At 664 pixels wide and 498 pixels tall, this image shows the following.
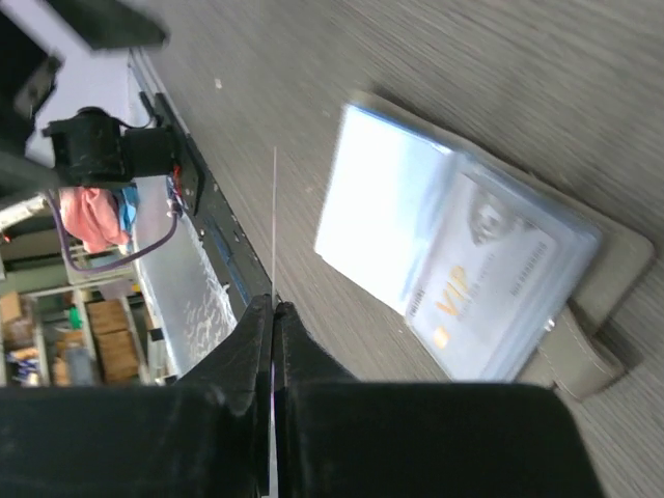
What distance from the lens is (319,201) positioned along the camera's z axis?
0.318m

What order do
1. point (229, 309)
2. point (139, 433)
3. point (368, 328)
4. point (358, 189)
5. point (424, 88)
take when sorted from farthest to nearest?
point (229, 309)
point (368, 328)
point (358, 189)
point (424, 88)
point (139, 433)

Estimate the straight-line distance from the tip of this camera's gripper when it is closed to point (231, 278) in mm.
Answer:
350

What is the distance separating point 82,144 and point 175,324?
38.3 centimetres

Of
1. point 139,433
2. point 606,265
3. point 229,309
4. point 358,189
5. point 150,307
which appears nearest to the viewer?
point 139,433

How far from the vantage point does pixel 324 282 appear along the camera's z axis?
331 mm

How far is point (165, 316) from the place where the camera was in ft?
2.741

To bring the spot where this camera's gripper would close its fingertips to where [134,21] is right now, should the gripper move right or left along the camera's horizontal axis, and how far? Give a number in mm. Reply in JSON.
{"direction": "left", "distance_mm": 81}

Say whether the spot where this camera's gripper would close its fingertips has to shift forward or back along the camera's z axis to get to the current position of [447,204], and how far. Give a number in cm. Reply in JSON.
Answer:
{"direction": "forward", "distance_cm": 5.5}

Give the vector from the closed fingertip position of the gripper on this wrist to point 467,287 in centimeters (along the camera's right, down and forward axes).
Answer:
(7.7, -0.3, 5.2)

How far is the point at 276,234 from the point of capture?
0.383 m

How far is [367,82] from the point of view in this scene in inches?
9.99

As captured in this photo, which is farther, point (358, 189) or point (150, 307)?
point (150, 307)

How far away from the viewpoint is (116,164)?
1.677ft

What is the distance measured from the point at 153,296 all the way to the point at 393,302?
78.9 centimetres

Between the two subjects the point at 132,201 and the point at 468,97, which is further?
the point at 132,201

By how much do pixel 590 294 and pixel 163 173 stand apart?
1.704ft

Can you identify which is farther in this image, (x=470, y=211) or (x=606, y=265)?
(x=470, y=211)

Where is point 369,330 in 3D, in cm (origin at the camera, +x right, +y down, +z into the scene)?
(2.3, 5.2, 29.1)

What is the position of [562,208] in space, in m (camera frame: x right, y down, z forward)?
(0.082, -0.015, 0.170)

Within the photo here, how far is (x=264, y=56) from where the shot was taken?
35.0 cm

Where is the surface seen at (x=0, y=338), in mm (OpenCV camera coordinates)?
(-2967, 805, 3689)

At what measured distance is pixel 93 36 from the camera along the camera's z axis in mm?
236

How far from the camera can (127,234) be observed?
3.500 feet

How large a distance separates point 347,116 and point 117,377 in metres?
4.180

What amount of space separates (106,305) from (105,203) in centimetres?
364.8
